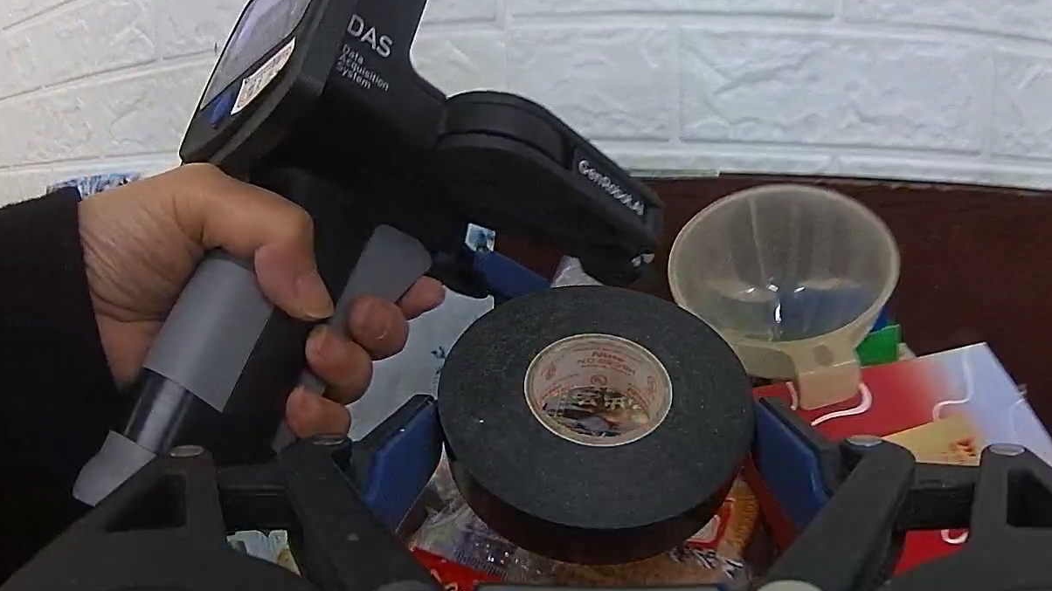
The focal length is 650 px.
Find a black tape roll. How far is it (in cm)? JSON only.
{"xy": [595, 409], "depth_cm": 13.2}
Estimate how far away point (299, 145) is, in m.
0.15
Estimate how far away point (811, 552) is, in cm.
6.5
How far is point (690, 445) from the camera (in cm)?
12.2
